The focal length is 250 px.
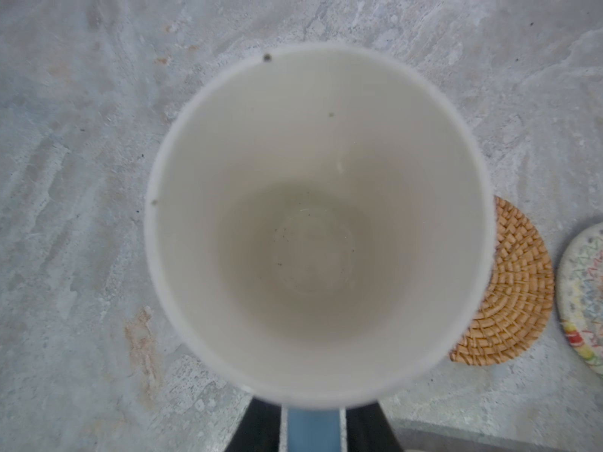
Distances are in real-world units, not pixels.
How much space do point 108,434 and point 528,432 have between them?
258 mm

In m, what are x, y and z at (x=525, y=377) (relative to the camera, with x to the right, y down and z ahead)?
(0.142, 0.090, 0.153)

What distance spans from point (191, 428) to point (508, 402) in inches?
7.77

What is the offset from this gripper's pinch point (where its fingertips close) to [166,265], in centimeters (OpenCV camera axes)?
(-3.3, -4.4, -3.4)

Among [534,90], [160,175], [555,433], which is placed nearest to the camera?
[160,175]

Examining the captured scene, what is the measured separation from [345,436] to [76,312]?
7.32 inches

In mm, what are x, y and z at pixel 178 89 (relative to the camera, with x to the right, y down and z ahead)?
(-96, -99, 202)

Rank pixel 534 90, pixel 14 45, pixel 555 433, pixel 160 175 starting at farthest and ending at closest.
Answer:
pixel 14 45, pixel 534 90, pixel 555 433, pixel 160 175

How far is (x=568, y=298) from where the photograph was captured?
0.15 meters

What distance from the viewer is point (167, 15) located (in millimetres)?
216

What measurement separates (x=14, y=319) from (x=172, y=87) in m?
0.18

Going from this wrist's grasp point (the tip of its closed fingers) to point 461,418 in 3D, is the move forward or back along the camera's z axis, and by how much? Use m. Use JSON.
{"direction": "forward", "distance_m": 0.058}

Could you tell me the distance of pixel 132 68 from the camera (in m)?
0.21

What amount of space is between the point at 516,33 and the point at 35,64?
15.18 inches

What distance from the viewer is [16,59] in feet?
0.70

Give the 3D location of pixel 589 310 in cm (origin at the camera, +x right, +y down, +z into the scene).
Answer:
(18.2, 5.0, 15.3)

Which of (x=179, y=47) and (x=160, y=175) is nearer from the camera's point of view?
(x=160, y=175)

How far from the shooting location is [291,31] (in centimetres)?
21.0

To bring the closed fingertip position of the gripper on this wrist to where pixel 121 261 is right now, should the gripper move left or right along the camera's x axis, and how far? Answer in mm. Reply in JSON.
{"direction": "left", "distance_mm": 126}

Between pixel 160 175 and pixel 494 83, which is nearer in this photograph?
pixel 160 175

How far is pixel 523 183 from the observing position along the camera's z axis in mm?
178

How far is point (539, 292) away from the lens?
15.8 centimetres

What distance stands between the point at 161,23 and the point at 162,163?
22.4 centimetres

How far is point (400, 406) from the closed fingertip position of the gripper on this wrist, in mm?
99

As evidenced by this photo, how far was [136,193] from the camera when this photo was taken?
0.613 ft

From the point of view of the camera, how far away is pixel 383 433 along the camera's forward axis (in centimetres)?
6.1

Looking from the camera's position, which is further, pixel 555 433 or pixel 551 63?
pixel 551 63
